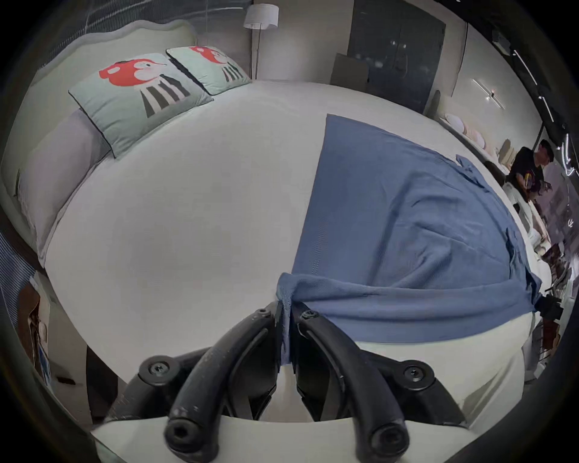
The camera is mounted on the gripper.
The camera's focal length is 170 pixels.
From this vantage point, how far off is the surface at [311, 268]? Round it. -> About 16 cm.
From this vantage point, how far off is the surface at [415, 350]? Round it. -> About 12 cm.
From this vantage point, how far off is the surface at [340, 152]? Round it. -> About 25 cm.
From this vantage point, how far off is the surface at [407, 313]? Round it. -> About 14 cm.
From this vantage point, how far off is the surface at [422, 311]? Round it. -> About 14 cm.
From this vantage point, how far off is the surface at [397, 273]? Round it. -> About 17 cm.
